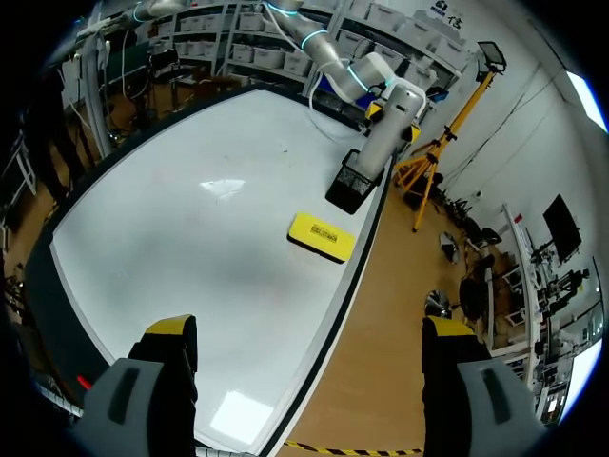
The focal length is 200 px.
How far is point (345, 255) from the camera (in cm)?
32.8
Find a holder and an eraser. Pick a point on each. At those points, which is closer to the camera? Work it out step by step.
Holder: pixel (351, 186), depth ≈ 36.9 cm
Eraser: pixel (323, 237), depth ≈ 33.0 cm
Compare the depths: 33.0 < 36.9
Closer: eraser
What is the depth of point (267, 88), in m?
0.671
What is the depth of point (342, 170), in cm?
35.4
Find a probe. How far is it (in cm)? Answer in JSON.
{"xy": [389, 125], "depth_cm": 25.6}
